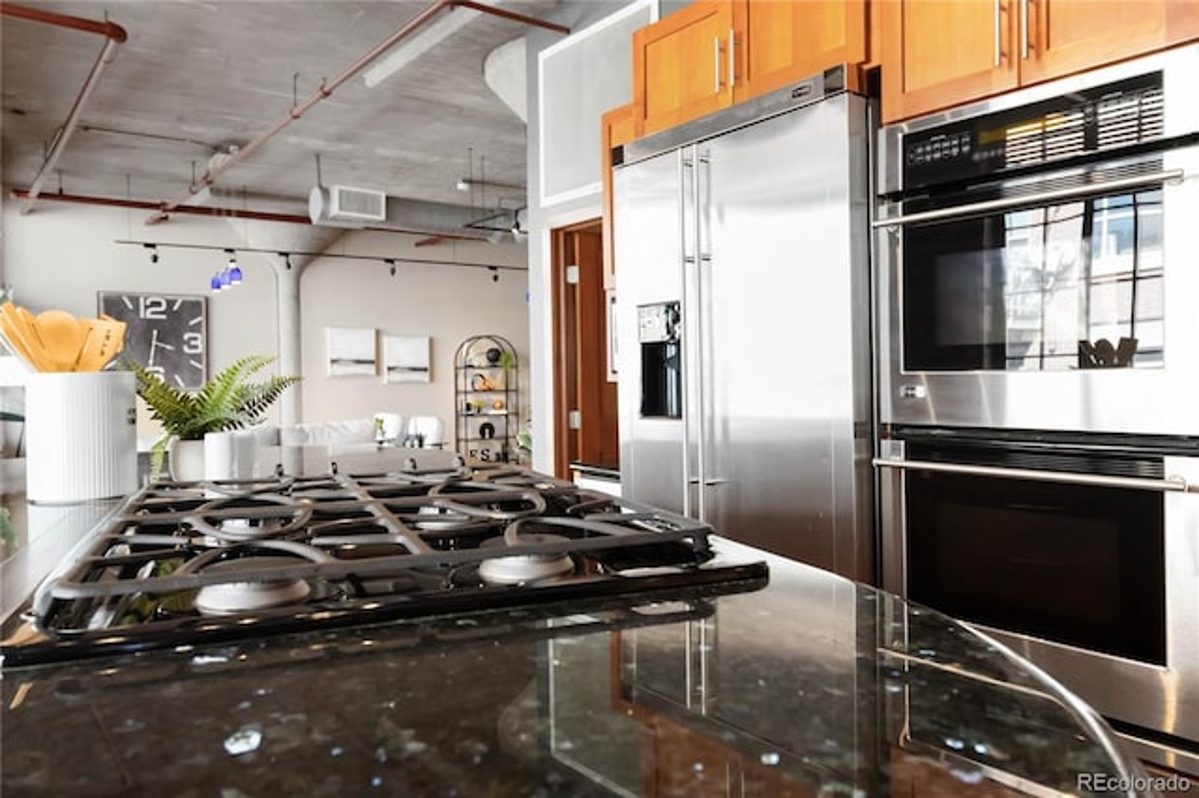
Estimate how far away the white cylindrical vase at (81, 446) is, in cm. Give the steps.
Edges: (81, 372), (81, 502)
True size ≈ 24.7 cm
Size in the image = 502 − 372 = 130 px
Focal length ≈ 890 px
Distance = focal length × true size ÷ size in the image = 890 × 24.7 ÷ 130 = 169.1 cm
